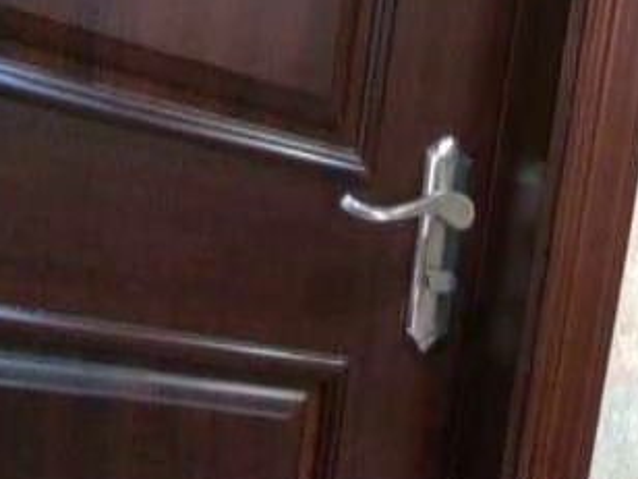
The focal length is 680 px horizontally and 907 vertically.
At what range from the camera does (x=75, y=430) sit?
0.557 meters

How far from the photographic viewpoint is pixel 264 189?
1.871 ft

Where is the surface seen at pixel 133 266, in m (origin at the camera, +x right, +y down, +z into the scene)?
(-0.142, 0.017, 0.556)

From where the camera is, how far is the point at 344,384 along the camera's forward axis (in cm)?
59.4

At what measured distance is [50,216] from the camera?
1.782 ft

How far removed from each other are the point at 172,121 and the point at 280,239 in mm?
108

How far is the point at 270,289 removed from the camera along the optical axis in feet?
1.890

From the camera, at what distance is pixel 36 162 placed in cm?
53.9

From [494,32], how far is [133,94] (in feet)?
0.998

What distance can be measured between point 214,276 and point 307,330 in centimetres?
8.4

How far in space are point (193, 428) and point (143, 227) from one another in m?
0.129

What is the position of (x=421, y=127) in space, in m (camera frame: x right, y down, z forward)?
(0.092, -0.073, 0.592)

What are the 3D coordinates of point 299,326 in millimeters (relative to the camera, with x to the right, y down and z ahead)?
(-15, 56, 583)

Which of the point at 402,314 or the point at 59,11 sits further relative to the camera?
the point at 402,314

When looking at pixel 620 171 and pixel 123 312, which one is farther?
pixel 123 312

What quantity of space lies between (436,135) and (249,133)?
160 millimetres

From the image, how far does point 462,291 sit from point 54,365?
337mm

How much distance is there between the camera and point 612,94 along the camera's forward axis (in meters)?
0.501

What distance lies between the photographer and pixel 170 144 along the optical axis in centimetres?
55.5

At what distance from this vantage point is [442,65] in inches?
23.27

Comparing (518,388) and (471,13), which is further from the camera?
(471,13)
